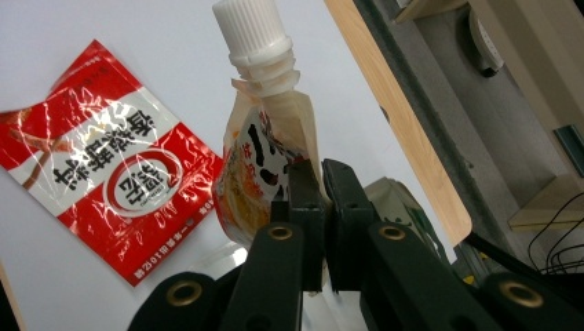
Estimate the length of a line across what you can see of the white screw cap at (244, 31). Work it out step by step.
Physical size ≈ 1.7 cm
Endpoints: (224, 38), (280, 19)
Size in pixels = √((280 − 224)² + (38 − 19)²) = 59 px
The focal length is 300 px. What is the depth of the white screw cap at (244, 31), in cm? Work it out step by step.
Depth = focal length × physical size / size in pixels = 300 × 1.7 / 59 = 8.6 cm
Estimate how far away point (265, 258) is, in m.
0.062
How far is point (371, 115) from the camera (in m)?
0.474
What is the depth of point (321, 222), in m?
0.078
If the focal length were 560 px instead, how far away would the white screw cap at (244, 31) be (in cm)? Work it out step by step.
Depth = focal length × physical size / size in pixels = 560 × 1.7 / 59 = 16.1 cm
